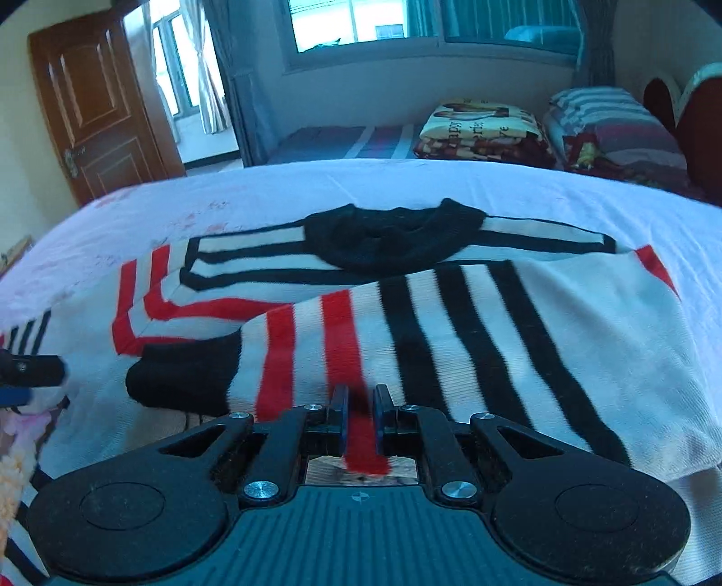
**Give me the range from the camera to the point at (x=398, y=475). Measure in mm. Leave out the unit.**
122

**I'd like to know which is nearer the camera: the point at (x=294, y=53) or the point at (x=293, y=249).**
point at (x=293, y=249)

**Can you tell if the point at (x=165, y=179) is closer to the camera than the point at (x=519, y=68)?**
No.

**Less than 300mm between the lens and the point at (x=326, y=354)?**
Yes.

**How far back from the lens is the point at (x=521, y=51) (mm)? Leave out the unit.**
1172

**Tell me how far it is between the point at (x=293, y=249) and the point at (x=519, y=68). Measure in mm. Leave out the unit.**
1728

